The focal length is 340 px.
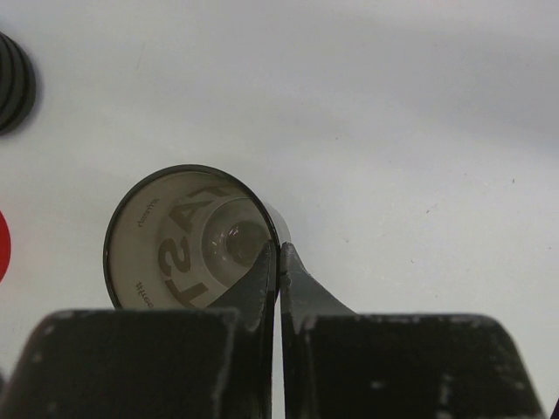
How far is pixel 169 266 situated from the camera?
0.199m

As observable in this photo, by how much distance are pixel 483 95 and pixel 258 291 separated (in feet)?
0.797

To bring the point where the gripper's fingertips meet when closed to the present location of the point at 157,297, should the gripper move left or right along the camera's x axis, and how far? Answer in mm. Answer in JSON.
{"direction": "left", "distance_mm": 66}

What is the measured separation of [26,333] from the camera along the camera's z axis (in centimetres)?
29.8

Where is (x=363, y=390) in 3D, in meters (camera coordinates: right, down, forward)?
(0.007, 0.016, 0.030)

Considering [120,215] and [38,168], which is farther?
[38,168]

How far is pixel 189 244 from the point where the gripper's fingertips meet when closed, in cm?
8.5

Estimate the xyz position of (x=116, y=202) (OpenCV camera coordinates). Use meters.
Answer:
(-0.138, -0.008, 0.283)

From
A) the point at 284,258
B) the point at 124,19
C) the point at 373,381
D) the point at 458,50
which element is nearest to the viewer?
the point at 373,381

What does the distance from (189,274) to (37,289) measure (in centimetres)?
17.9

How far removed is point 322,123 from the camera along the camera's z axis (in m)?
0.261

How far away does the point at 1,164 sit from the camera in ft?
0.961

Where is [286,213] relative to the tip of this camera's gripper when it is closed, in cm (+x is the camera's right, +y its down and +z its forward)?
(0.5, -1.7, 11.8)

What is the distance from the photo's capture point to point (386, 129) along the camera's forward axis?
0.839ft

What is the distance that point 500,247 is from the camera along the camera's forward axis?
25.1 centimetres

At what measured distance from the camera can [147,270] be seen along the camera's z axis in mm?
184

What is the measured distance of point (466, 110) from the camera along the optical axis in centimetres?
24.9

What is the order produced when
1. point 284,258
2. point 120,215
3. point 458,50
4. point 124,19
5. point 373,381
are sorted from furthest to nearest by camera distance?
1. point 124,19
2. point 458,50
3. point 120,215
4. point 284,258
5. point 373,381

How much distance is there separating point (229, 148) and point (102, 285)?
15.9cm

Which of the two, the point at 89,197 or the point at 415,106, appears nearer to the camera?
the point at 415,106

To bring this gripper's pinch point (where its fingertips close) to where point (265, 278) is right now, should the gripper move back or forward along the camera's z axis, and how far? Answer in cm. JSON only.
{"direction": "back", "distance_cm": 4.7}

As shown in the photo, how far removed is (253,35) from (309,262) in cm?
18.2

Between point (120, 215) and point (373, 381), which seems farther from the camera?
point (120, 215)

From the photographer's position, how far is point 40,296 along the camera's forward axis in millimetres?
294

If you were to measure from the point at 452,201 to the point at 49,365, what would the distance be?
26.8cm

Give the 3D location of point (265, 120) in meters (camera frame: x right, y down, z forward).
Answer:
(-0.014, -0.072, 0.266)

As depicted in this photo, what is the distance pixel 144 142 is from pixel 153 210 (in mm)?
122
